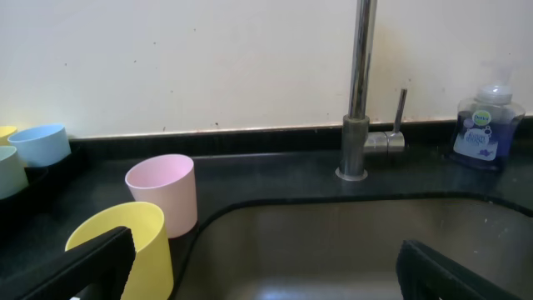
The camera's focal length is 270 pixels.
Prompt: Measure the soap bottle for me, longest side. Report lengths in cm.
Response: 11.9

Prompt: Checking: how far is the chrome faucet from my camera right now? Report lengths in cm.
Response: 36.4

